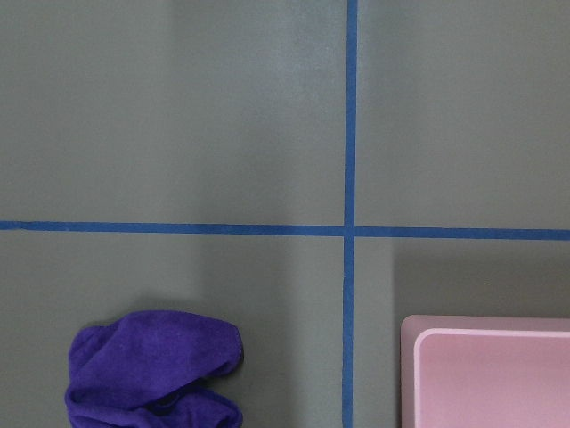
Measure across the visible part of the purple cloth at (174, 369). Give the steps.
Physical size ≈ 16.1 cm
Edge pixels: (69, 369), (233, 369)
Size in the image = 233 - 69 = 164 px
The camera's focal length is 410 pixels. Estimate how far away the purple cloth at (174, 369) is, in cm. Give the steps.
Distance = focal length * physical size / size in the image = 410 * 16.1 / 164 = 40.3 cm
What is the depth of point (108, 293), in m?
0.42
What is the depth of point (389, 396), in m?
0.39
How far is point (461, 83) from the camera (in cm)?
40.0
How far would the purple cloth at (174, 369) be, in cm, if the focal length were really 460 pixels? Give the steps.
Distance = focal length * physical size / size in the image = 460 * 16.1 / 164 = 45.2 cm
